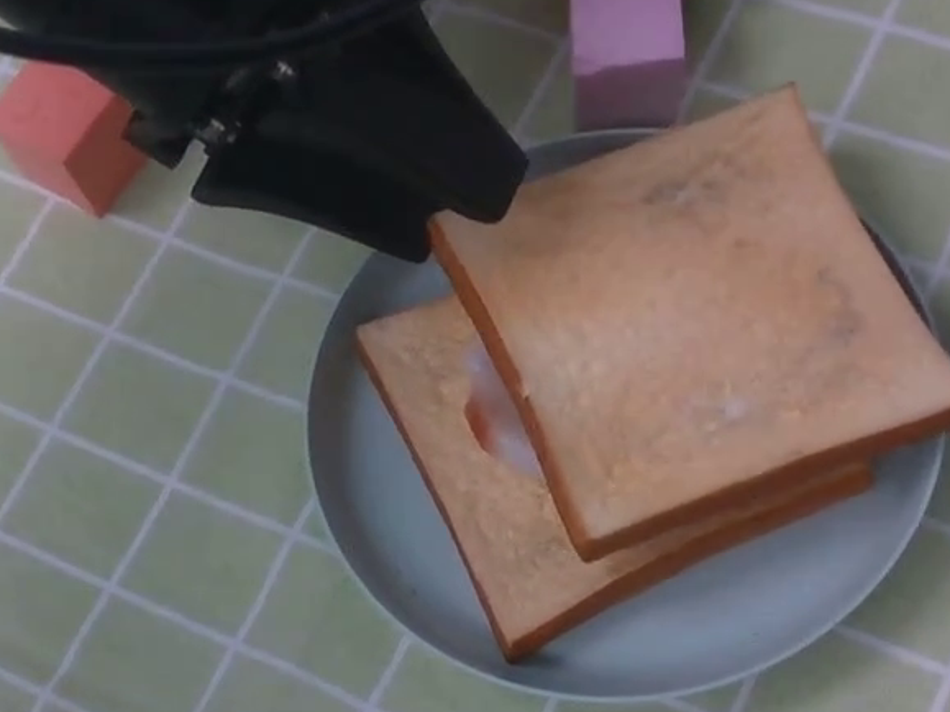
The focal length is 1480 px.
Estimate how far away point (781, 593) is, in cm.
42.7
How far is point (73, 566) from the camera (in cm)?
47.7
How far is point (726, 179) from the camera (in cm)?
43.1
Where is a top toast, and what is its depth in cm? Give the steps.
Location: (716, 353)
Opposite edges: (509, 389), (881, 253)
Span in the image = √((881 − 509)² + (389 − 253)²) = 396 px
Real span ≈ 10.9 cm
Depth = focal length × real span / span in the image = 1480 × 10.9 / 396 = 40.7 cm
